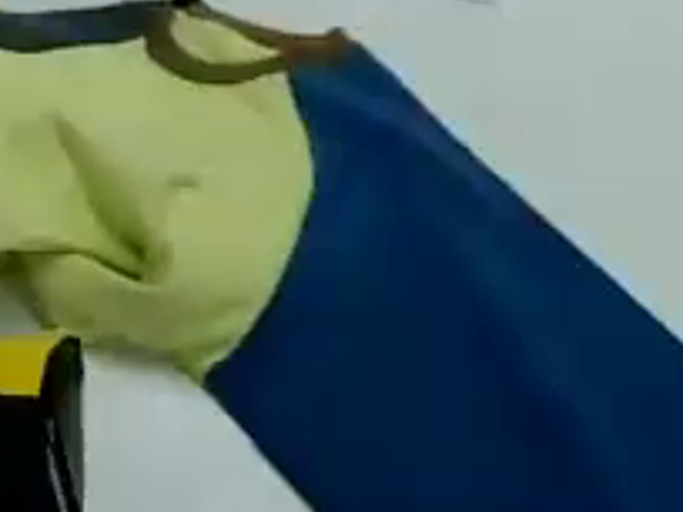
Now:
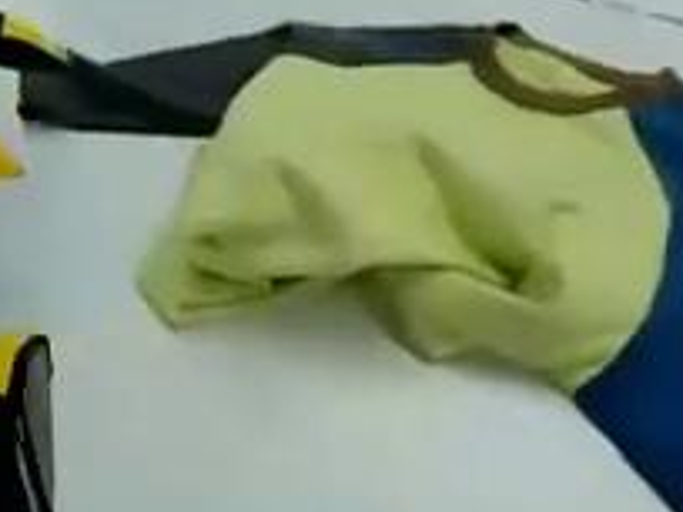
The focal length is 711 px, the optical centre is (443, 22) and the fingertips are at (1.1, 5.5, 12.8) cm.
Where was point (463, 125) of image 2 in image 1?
[112, 103]
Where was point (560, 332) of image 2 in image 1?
[186, 314]
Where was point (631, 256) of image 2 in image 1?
[264, 229]
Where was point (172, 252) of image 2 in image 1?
out of view
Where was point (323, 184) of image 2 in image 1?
out of view
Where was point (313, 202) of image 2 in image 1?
out of view
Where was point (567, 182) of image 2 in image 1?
[203, 155]
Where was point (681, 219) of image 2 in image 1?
[325, 186]
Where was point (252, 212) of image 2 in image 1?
out of view
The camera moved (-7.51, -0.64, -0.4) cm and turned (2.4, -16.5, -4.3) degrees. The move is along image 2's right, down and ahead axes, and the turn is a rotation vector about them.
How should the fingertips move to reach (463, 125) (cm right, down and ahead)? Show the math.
Match in image 1: (112, 103)
Lens distortion: too large to triangulate
Depth by eye ~ 33.9 cm
Right of the camera = (x - centre x) * depth / focal length = (463 - 443) * 33.9 / 711 = 1.0 cm
Down from the camera = (y - centre y) * depth / focal length = (125 - 22) * 33.9 / 711 = 4.9 cm
Offset = (right, down, depth) - fingertips = (1.0, 4.9, 33.9) - (1.1, 5.5, 12.8) = (-0.1, -0.6, 21.1) cm
If I closed now, would that point be between the fingertips? no
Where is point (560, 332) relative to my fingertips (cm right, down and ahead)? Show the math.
Match in image 1: (186, 314)
Lens distortion: too large to triangulate
Depth by eye ~ 23.3 cm
Right of the camera ~ 4.2 cm
Down from the camera ~ 11.0 cm
Offset = (right, down, depth) - fingertips = (4.2, 11.0, 23.3) - (1.1, 5.5, 12.8) = (3.1, 5.5, 10.5) cm
If I closed now, would that point be between the fingertips? no
